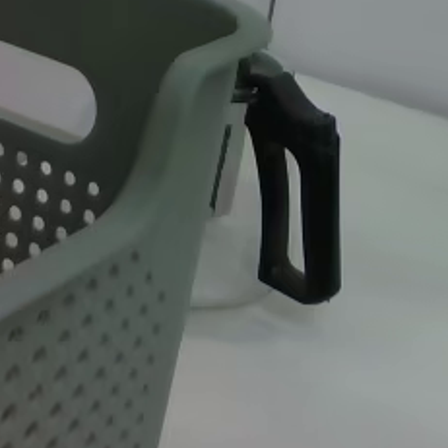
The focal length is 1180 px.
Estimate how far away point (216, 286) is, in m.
0.591
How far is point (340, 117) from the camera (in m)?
0.896
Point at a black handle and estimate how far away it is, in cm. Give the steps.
Position in the image: (286, 123)
Edges: (290, 75), (300, 301)
Span in pixels = √((300 - 290)² + (301 - 75)²) = 226 px
Actual span ≈ 10.8 cm
Depth = focal length × actual span / span in pixels = 1180 × 10.8 / 226 = 56.4 cm
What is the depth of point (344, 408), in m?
0.520
